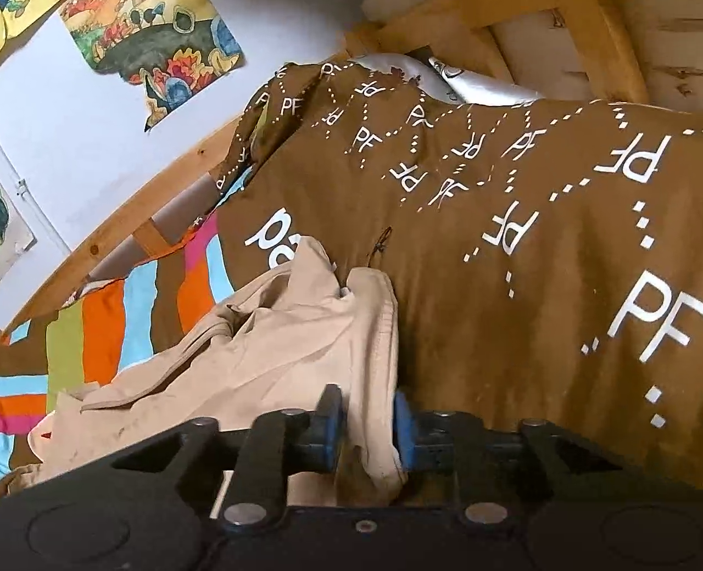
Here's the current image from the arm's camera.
(1) Where along the depth axis is the point at (626, 174), counting from the camera (m)?
Solution: 0.135 metres
(2) Need the farther of the point at (216, 218) and the point at (645, 214) from the camera.
Solution: the point at (216, 218)
(3) Is it more than 0.3 metres from the camera to the point at (259, 34)? Yes or no?
Solution: yes
(4) Does the point at (492, 206) appear deeper in the image than the point at (33, 148)? Yes or no?
Solution: no
(5) From where this photo was taken, how far away is the point at (60, 173) (m)?
Solution: 0.661 metres
(6) Estimate the true distance between the point at (60, 173) and the point at (259, 34). Report lengths in m.
Solution: 0.481 metres
